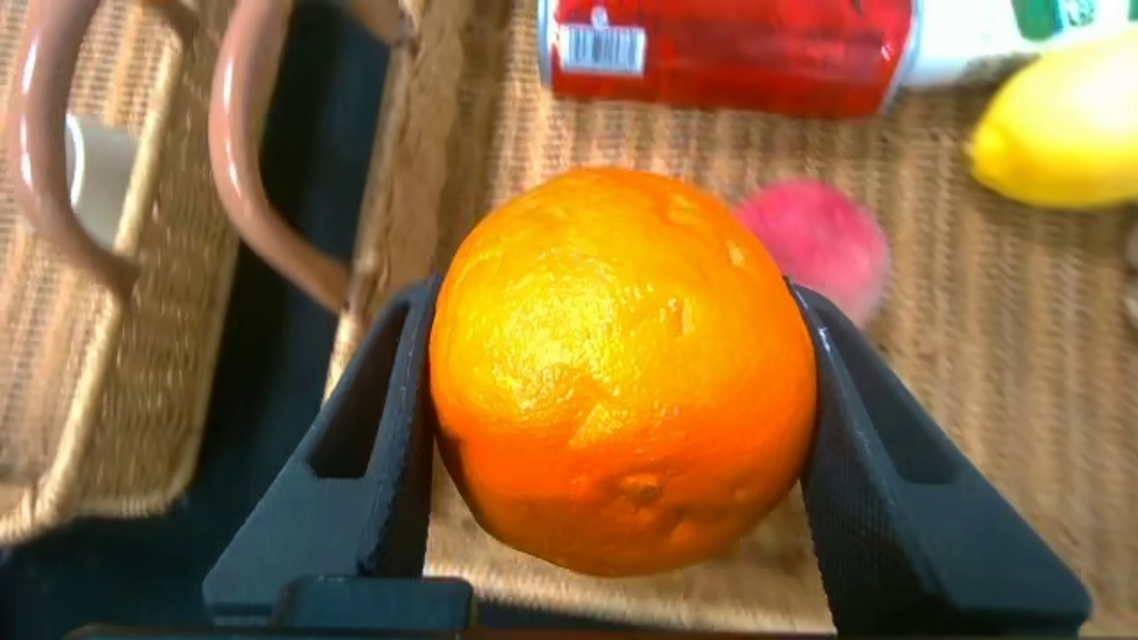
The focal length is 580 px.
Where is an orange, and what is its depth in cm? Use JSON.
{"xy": [623, 365], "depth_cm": 7.6}
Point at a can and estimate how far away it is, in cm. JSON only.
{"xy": [721, 45], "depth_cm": 23.4}
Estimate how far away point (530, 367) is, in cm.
7.8
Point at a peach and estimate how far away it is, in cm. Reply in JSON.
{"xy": [818, 240], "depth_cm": 20.1}
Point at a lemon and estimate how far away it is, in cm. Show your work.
Position in the image: (1058, 134)
Endpoints: (1052, 50), (1052, 207)
Size in the image = 207 − 50 = 157 px
Physical size ≈ 6.1 cm
Depth = focal length × physical size ÷ size in the image = 580 × 6.1 ÷ 157 = 22.5 cm
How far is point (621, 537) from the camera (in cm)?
8.5
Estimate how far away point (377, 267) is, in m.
0.22
